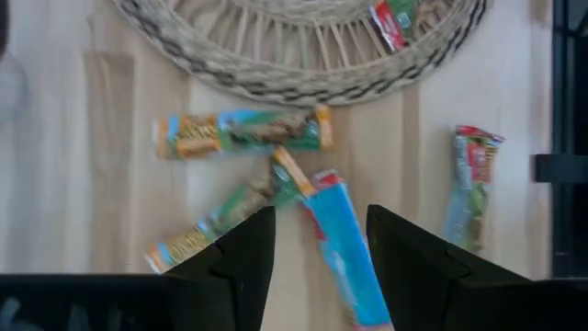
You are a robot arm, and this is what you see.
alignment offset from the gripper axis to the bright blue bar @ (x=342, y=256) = 26 millimetres right, then 92 millimetres down
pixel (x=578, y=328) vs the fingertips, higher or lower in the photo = lower
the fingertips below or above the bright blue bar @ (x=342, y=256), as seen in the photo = above
